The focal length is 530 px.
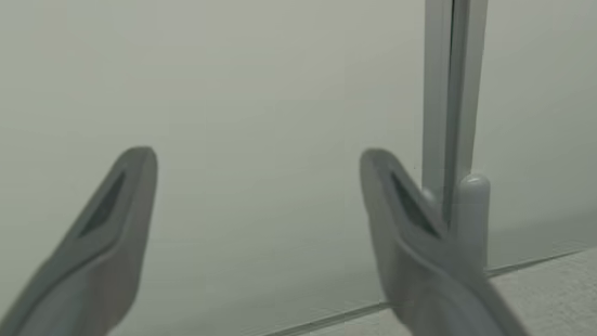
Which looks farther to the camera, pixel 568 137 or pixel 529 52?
pixel 568 137

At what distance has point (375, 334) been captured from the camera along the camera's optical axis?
320 mm

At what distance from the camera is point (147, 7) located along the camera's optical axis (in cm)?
43.2

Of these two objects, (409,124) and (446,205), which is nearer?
(409,124)

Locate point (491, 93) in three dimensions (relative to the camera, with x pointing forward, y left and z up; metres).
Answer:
(0.561, -0.203, 0.078)

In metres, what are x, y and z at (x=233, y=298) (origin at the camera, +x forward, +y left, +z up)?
(0.617, 0.074, -0.150)

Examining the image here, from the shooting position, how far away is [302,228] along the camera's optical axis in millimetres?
589

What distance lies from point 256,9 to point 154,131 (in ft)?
0.49

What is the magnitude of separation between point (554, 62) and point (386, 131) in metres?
0.19

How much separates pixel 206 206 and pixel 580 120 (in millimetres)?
427

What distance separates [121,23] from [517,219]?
1.670 feet

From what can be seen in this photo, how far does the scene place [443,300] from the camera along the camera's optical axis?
0.244 ft

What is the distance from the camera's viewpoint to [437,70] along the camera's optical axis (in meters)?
0.53

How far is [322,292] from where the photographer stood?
642mm

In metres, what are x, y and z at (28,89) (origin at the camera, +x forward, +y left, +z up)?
(0.445, 0.234, 0.068)

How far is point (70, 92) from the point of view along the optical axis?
0.45 m

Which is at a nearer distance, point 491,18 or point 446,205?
point 491,18

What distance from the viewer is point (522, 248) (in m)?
0.69

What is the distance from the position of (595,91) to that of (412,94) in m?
0.22

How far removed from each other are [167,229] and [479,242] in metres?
0.37

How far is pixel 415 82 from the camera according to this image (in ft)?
1.73
